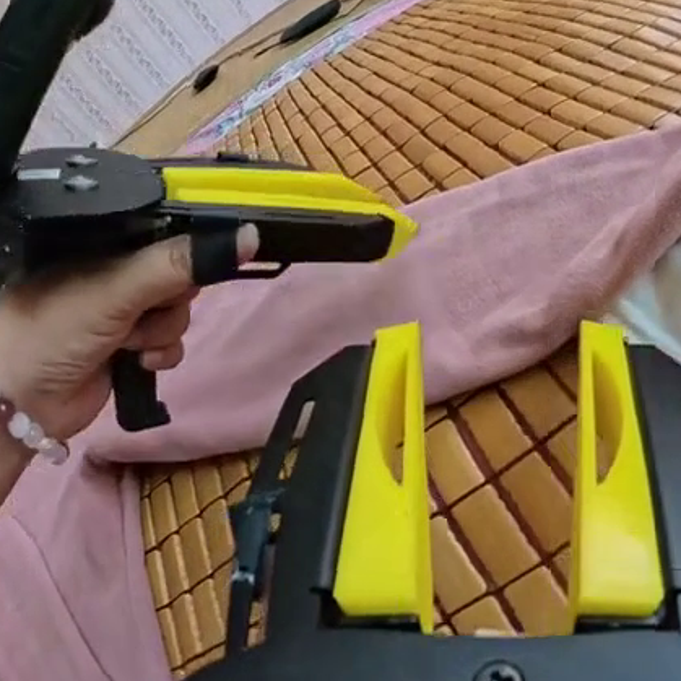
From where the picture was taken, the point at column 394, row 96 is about 0.465 m away.
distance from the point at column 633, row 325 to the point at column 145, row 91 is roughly 1.989 m
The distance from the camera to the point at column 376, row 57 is 0.576 m.
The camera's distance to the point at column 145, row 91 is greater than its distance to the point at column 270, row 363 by 1.316 m.
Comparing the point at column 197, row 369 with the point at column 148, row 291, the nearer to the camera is the point at column 148, row 291.
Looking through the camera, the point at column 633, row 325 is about 0.167 m away.
